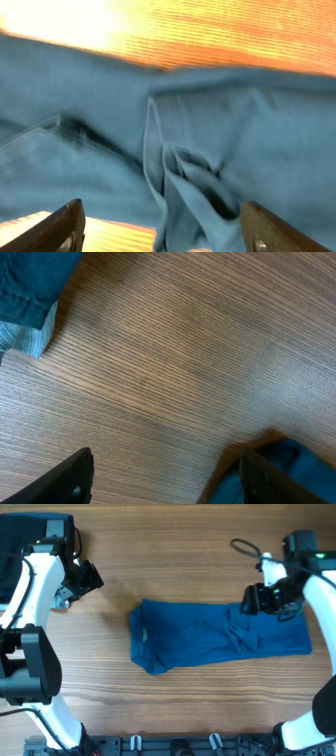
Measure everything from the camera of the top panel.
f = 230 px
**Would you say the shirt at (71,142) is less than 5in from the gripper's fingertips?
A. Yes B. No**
B

